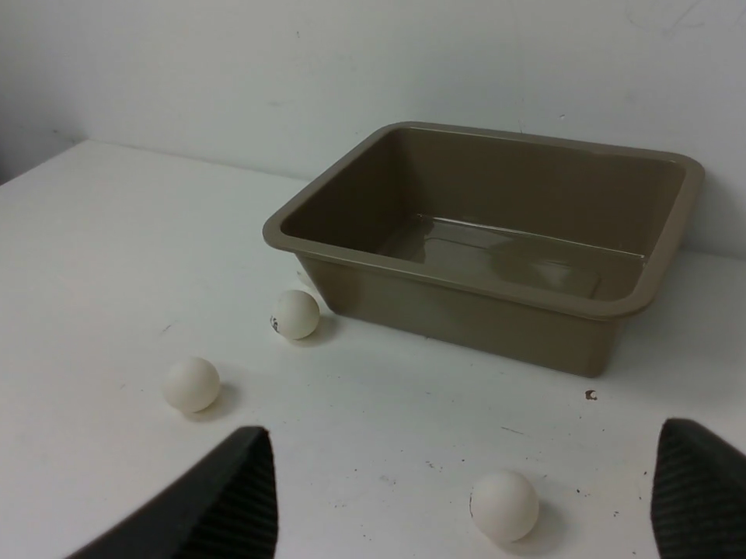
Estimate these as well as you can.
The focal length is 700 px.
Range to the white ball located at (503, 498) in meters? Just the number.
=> 0.400
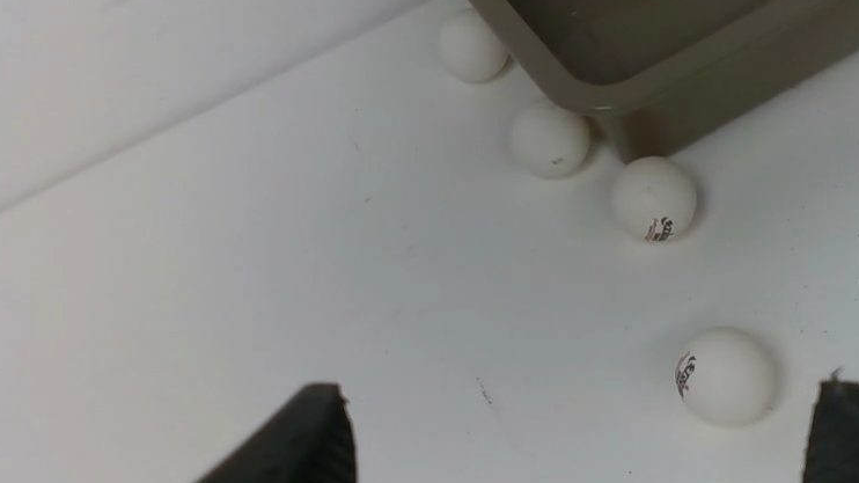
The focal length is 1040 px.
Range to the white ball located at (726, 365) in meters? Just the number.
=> 0.421
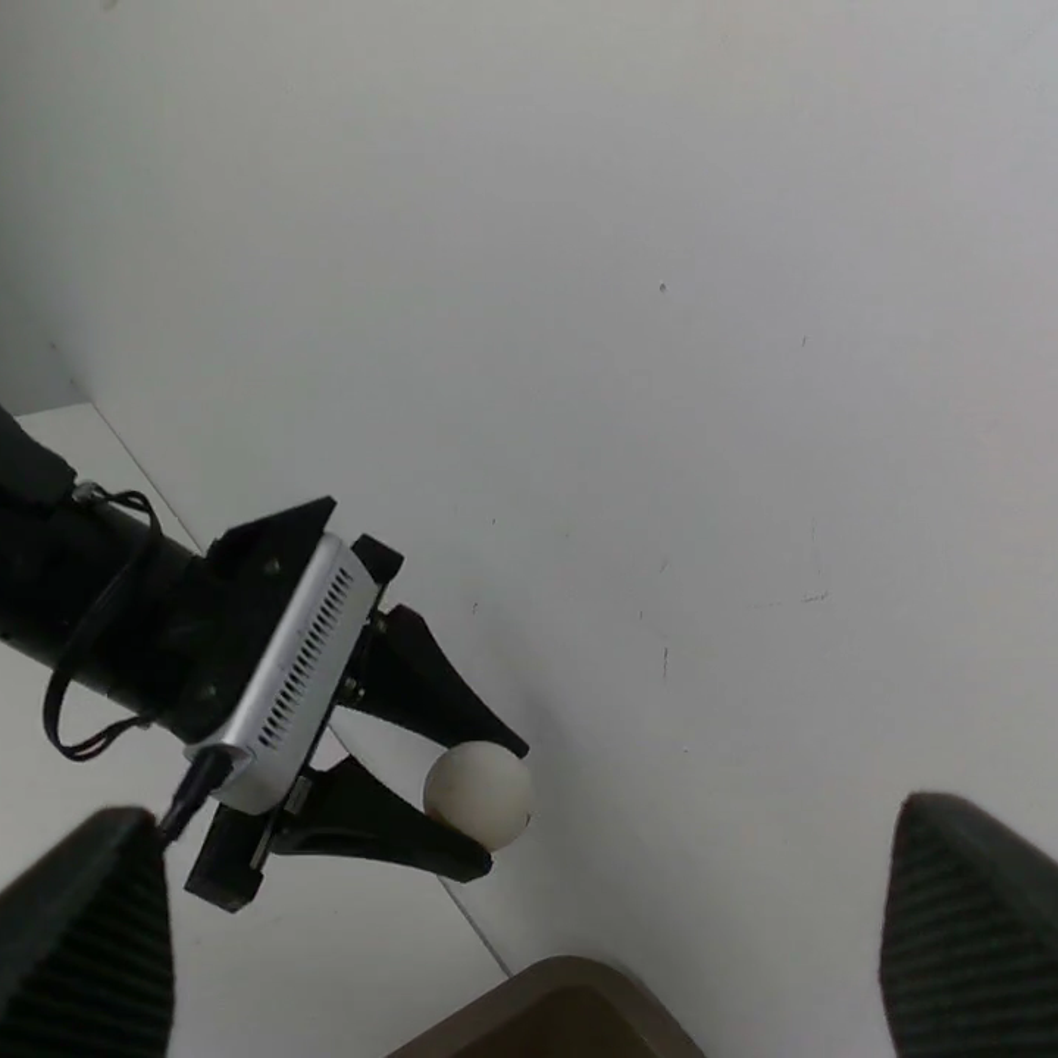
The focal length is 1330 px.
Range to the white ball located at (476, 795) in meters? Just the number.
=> 0.478
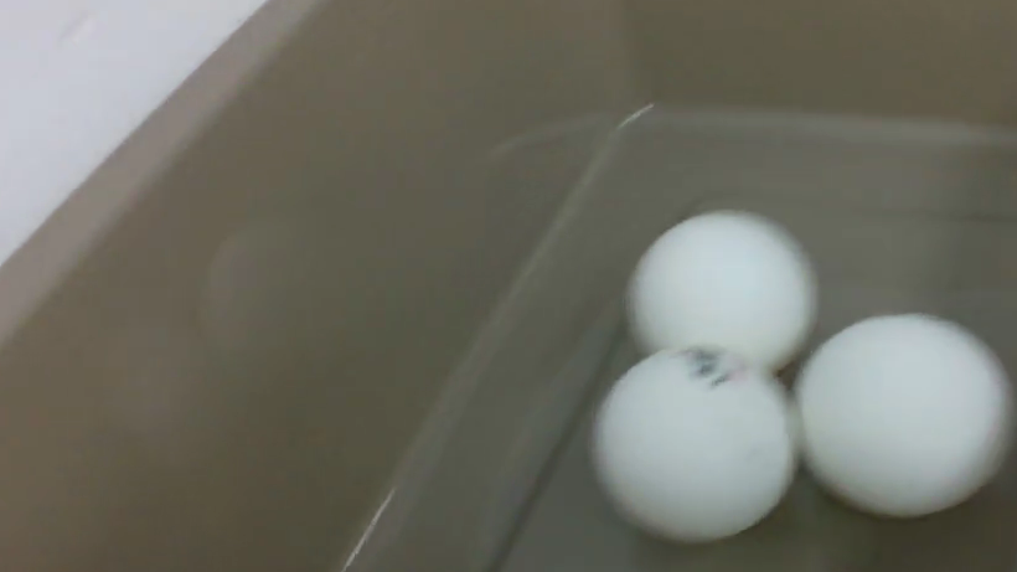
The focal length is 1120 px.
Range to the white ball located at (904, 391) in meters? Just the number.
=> 0.218
